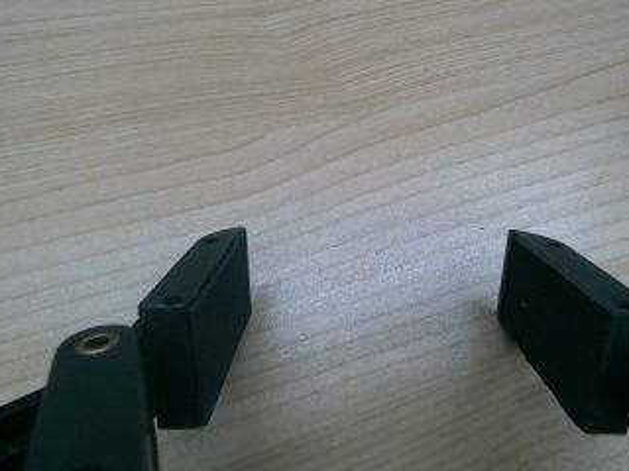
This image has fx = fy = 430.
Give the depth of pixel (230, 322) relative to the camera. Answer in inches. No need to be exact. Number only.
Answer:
3
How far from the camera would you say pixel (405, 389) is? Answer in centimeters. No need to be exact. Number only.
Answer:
10
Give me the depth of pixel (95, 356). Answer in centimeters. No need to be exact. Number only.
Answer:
6
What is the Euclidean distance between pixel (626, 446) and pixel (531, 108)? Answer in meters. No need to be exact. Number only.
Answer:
0.10
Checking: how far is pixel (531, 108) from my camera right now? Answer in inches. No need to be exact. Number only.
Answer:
6
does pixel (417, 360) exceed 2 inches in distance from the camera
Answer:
Yes.
